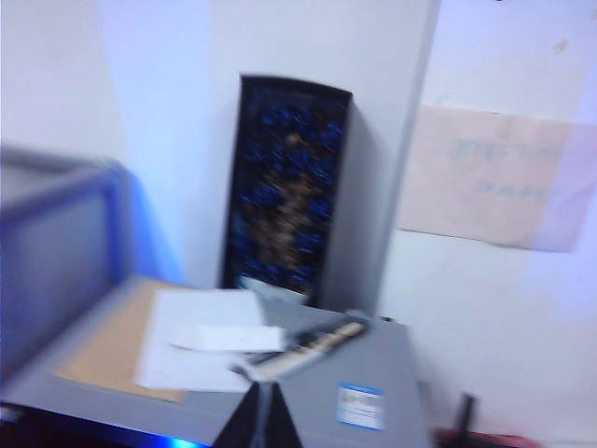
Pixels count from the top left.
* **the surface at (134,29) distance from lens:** 35.1 inches
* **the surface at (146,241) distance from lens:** 41.5 inches
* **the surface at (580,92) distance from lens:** 25.0 inches
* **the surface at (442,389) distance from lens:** 32.6 inches
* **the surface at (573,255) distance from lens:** 28.0 inches
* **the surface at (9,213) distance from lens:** 26.1 inches
